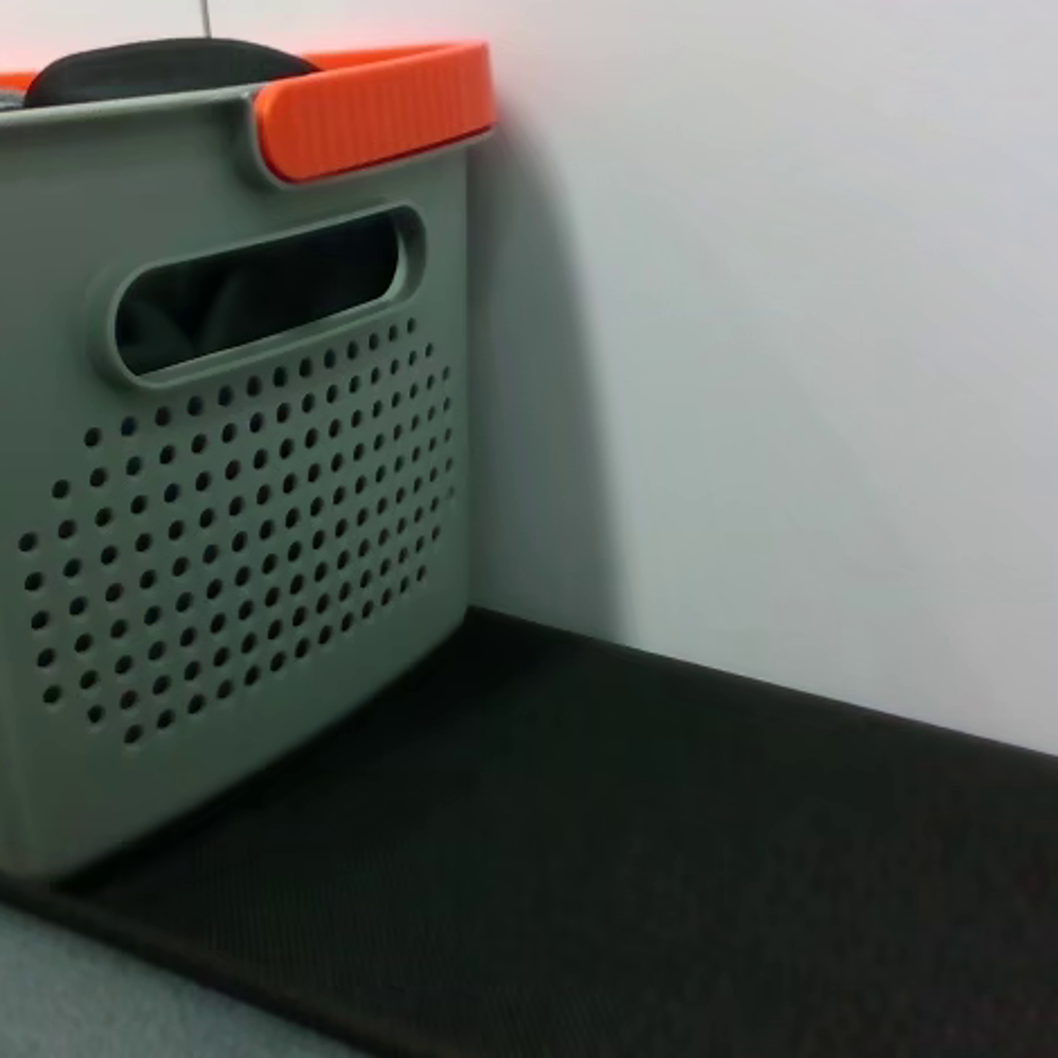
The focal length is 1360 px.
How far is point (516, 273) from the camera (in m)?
0.43
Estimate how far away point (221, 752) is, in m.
0.37
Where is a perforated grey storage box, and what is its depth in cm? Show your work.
Pixel: (1, 590)
Endpoints: (39, 111), (46, 874)
Span in pixels = √((46 − 39)² + (874 − 111)²) = 763 px
True span ≈ 18.2 cm
Depth = focal length × true span ÷ span in pixels = 1360 × 18.2 ÷ 763 = 32.4 cm
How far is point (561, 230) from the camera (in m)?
0.41
